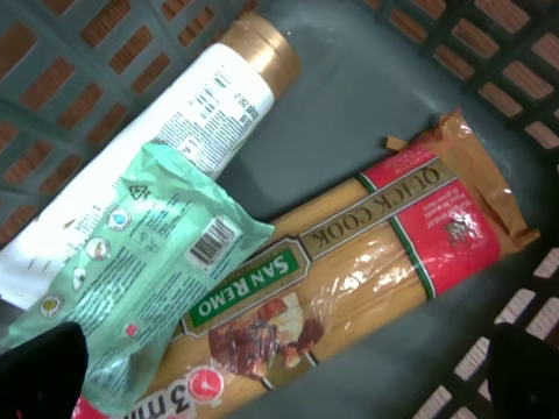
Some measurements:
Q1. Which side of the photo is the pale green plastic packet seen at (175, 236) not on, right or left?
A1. Right

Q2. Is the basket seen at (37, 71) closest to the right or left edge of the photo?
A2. Left

